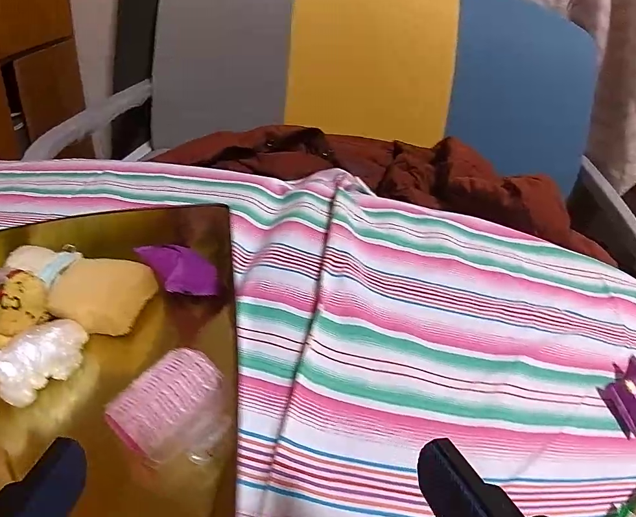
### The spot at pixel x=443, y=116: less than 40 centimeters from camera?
No

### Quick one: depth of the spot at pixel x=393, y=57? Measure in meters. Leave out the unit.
0.824

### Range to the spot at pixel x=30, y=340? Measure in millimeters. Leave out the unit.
204

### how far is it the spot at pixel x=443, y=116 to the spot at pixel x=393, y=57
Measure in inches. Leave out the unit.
6.8

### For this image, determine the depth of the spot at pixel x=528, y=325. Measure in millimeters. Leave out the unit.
329

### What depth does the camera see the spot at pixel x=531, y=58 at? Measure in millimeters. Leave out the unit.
762

